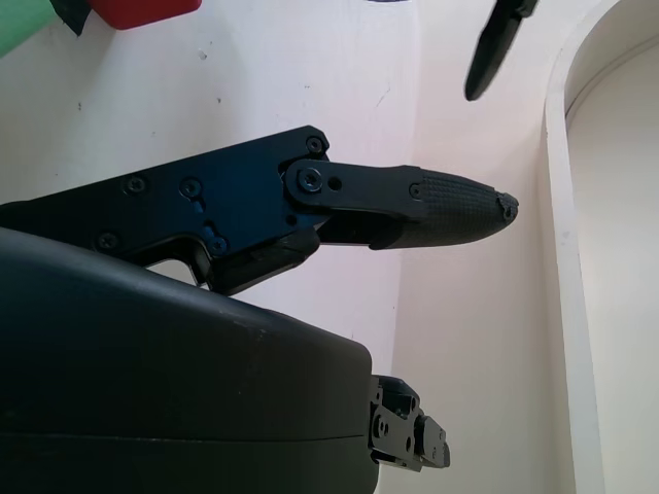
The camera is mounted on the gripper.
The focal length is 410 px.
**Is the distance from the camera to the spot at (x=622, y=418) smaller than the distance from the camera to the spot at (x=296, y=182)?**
No

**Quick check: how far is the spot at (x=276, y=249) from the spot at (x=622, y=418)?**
~71.6 centimetres

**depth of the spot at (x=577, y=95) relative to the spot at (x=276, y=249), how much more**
~74.0 centimetres

